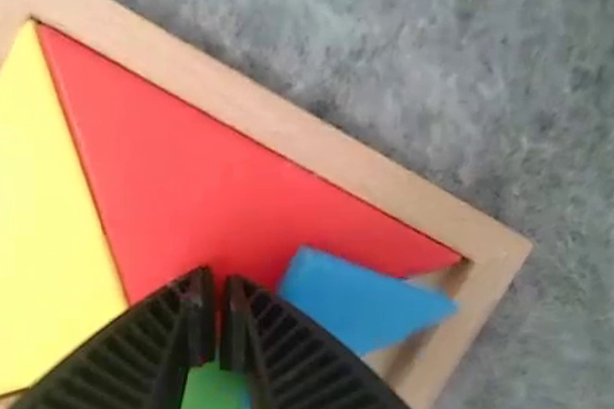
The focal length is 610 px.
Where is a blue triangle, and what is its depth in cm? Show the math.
Pixel: (370, 309)
Opposite edges: (281, 282), (417, 330)
Size in the image = √((417 - 281)² + (330 - 282)²) = 144 px
Physical size ≈ 3.2 cm
Distance from the camera = focal length · physical size / size in the image = 610 · 3.2 / 144 = 13.6 cm
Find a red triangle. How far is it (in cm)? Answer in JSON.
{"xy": [190, 195], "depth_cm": 12.7}
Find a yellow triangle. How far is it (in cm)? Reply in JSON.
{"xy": [7, 280], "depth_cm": 12.9}
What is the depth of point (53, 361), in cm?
13.3
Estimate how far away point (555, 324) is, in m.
0.149
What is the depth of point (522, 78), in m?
0.137
